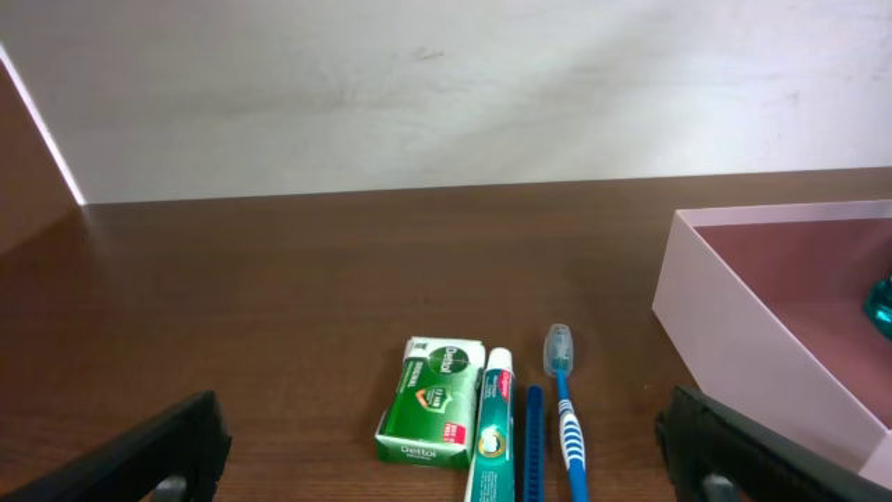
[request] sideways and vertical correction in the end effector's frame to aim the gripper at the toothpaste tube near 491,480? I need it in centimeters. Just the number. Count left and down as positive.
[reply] -2.5, 14.9
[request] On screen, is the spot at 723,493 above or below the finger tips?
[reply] below
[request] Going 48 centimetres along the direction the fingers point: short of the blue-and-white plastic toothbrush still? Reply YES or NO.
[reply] NO
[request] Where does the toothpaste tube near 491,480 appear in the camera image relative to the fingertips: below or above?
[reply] below
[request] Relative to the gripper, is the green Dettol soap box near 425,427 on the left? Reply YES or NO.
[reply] YES
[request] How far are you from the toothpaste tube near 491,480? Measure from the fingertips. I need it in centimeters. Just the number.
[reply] 17.9
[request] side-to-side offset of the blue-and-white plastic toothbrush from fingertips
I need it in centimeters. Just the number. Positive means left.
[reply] -8.1
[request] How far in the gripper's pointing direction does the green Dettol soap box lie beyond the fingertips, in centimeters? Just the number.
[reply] 12.1
